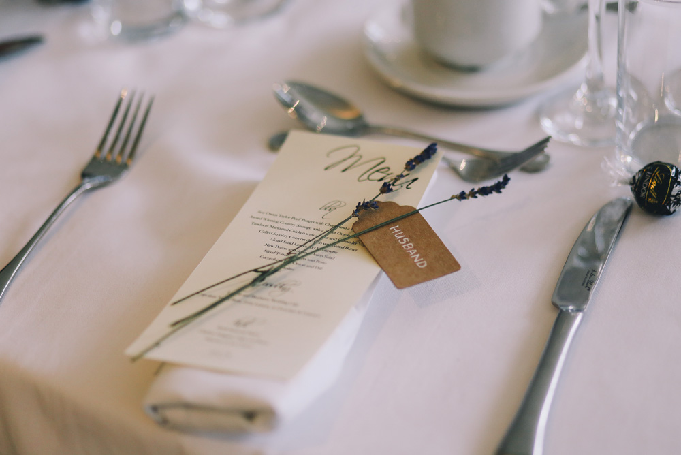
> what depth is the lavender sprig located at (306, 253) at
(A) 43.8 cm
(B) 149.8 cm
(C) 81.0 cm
A
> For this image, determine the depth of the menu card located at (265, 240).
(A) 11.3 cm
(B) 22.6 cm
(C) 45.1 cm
C
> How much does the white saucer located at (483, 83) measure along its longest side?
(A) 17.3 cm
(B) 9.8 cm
A
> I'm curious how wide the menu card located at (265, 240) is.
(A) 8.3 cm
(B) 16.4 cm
A
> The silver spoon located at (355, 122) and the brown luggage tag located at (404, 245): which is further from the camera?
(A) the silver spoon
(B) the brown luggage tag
A
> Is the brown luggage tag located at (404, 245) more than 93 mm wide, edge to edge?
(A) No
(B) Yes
A
